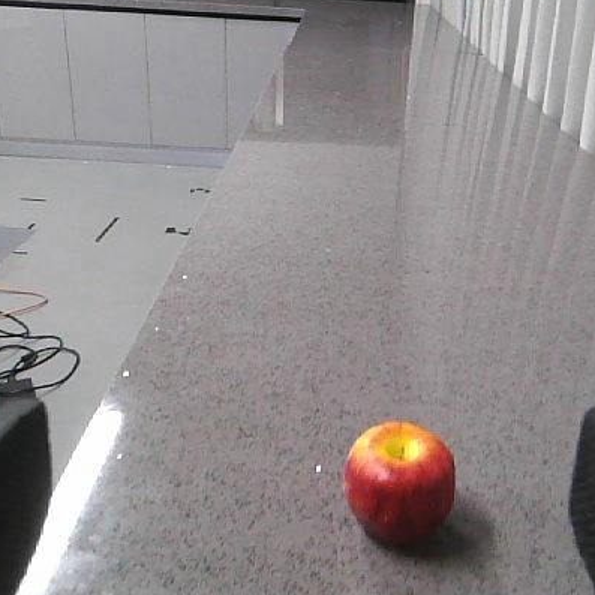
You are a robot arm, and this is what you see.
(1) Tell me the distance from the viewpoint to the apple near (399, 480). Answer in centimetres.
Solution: 45.4cm from the camera.
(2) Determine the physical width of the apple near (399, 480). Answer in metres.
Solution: Something like 0.071m.
